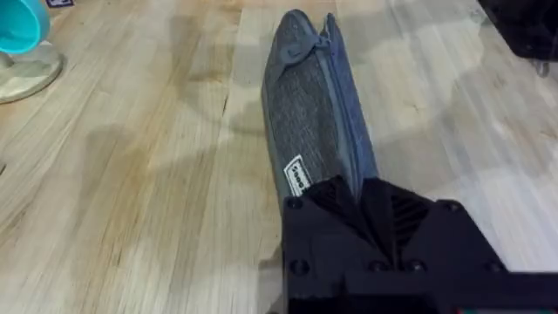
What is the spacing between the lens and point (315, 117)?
0.223m

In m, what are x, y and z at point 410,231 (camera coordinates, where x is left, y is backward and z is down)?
(-0.049, -0.117, 0.026)

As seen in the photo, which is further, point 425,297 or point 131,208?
point 131,208

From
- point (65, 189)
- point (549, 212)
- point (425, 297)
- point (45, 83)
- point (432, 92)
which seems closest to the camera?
point (425, 297)

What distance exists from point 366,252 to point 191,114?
25.4cm

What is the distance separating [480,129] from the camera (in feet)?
1.126

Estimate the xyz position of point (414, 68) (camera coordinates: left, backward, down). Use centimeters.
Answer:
(-17.4, -39.9, -11.5)

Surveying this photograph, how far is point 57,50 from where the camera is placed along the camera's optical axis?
36.2 centimetres

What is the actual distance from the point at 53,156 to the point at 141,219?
0.346 ft

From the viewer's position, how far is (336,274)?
101mm

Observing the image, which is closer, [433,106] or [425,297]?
[425,297]

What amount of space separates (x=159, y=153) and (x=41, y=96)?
14.5 centimetres

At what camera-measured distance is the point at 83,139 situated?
291mm

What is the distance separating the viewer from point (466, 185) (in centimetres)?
29.7

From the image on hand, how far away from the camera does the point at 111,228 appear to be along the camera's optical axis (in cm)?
24.4

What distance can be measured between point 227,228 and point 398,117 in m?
0.218

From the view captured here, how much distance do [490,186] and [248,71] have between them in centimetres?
27.5

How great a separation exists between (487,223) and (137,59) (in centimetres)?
39.2

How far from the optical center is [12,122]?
0.972 ft

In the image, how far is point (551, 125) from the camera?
0.356 meters

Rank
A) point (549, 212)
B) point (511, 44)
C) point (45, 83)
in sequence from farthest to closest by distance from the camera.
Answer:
point (511, 44), point (45, 83), point (549, 212)

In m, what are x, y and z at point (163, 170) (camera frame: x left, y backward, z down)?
(0.099, -0.279, 0.009)
